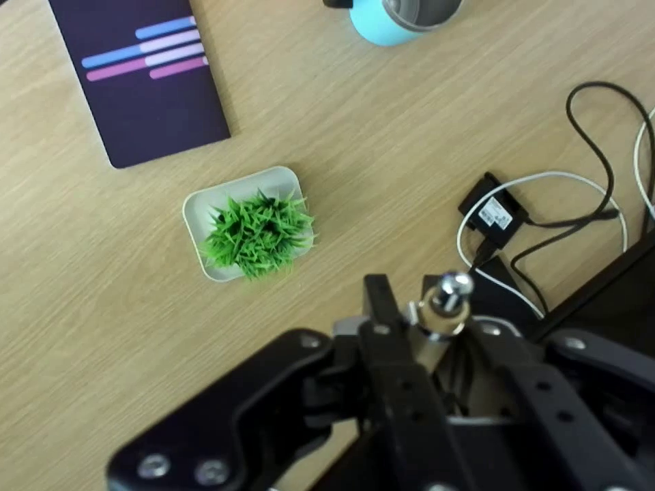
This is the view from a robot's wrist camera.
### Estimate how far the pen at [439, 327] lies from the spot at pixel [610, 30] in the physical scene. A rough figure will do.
70 centimeters

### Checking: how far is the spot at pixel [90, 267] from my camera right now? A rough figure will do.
57 centimeters

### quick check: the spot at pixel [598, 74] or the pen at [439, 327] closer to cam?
the pen at [439, 327]

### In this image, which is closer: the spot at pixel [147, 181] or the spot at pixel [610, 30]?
the spot at pixel [147, 181]

